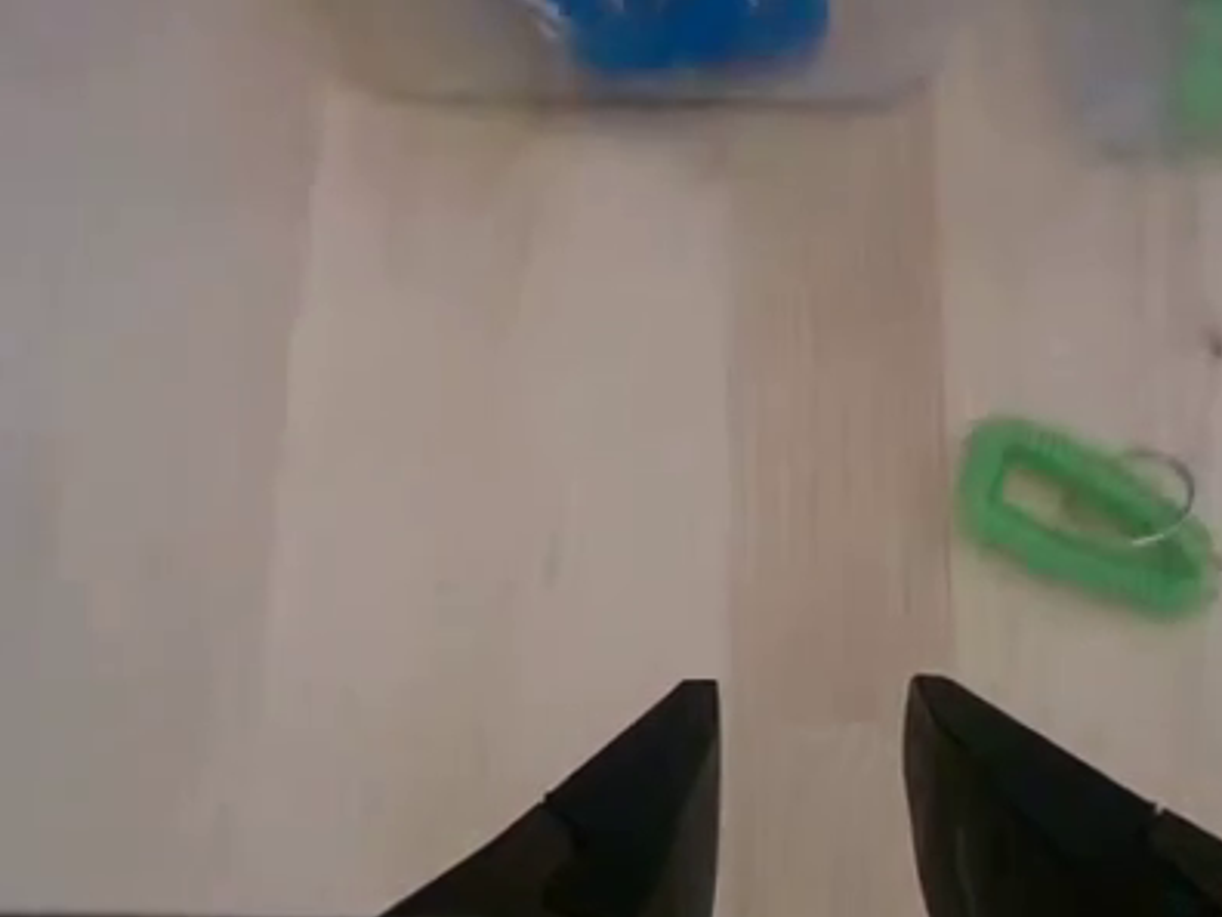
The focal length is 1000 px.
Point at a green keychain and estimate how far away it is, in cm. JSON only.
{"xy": [1137, 563], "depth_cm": 21.3}
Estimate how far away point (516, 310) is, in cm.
22.3
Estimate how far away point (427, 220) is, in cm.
22.6
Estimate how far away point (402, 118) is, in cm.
23.1
